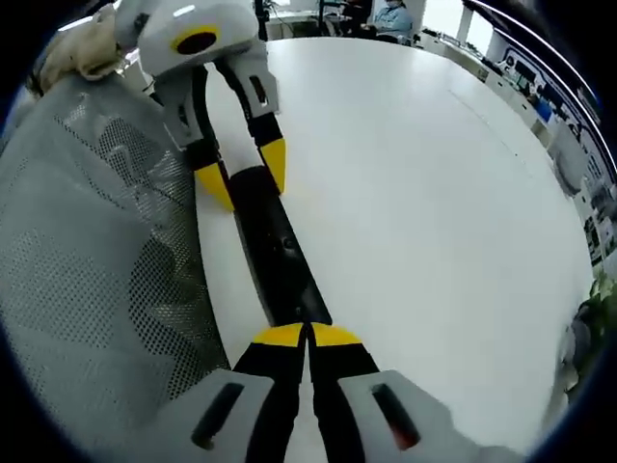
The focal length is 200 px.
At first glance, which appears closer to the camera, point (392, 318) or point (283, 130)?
point (392, 318)

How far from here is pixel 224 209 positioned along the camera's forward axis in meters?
0.17

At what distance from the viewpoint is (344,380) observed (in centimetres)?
5.5

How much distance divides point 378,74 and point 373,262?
393 mm

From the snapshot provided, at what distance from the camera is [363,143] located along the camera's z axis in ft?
0.69

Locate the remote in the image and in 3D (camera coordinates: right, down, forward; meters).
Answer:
[275, 251], at (-0.023, 0.014, 0.144)

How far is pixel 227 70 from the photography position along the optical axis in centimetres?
10.9

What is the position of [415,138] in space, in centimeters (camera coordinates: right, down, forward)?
(14.1, -12.1, 21.8)

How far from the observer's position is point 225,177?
154 millimetres

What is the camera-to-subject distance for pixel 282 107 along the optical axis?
242mm

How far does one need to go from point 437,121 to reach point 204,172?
33.5 centimetres

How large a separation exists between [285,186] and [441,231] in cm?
15.5

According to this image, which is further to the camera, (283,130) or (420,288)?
(283,130)

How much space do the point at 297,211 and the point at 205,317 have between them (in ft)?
0.39

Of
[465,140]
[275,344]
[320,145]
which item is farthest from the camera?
[465,140]

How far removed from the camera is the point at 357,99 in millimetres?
253

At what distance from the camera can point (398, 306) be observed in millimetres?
139

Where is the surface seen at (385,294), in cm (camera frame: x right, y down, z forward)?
(6.0, 4.9, 14.3)
